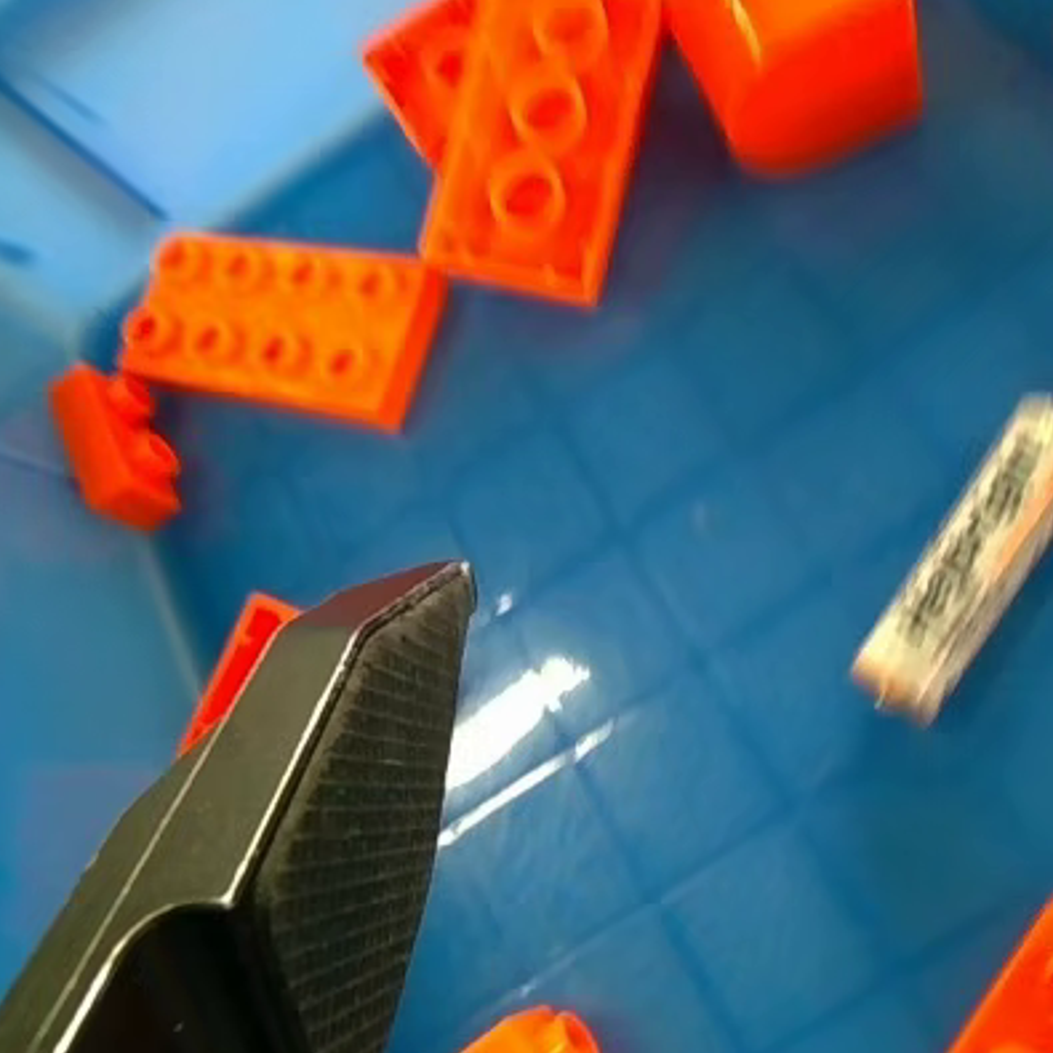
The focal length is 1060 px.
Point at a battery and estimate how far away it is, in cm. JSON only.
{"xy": [931, 633], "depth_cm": 15.0}
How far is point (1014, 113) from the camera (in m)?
0.178
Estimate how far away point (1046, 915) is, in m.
0.132
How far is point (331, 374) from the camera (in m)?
0.193
